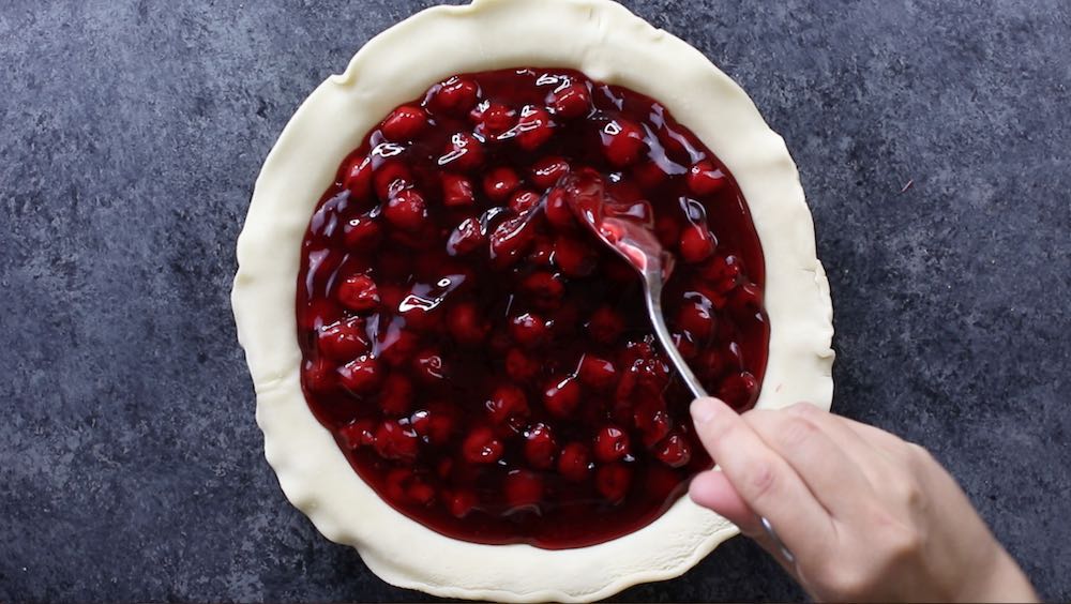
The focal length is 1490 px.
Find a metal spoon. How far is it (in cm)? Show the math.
Position in the image: (648, 268)
Edge pixels: (584, 171), (793, 563)
Span in pixels = sqrt((793 - 584)^2 + (563 - 171)^2) = 444 px
Actual span: about 18.5 cm
Depth = focal length * actual span / span in pixels = 1490 * 18.5 / 444 = 62.1 cm
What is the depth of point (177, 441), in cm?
74.5
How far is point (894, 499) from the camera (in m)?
0.547
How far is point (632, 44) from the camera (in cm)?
65.6
